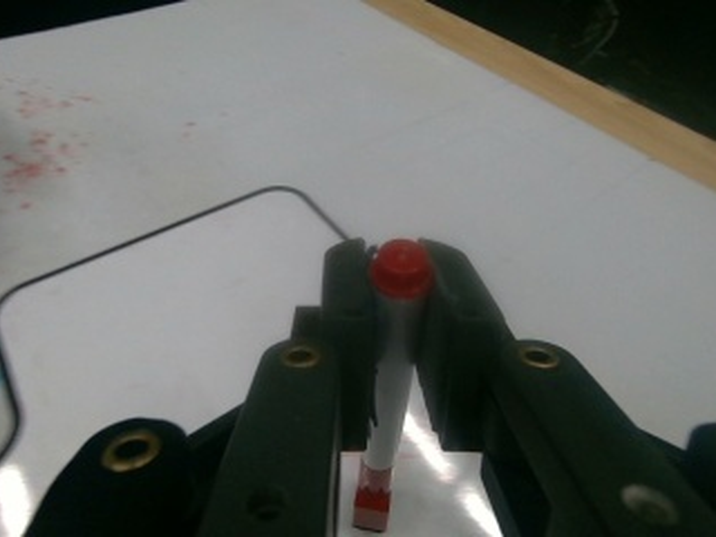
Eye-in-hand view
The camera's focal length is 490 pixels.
The real-world width of the red cap at 401,271 is close to 0.4 in.
The photo places the red cap at 401,271 at a depth of 3.4 in.
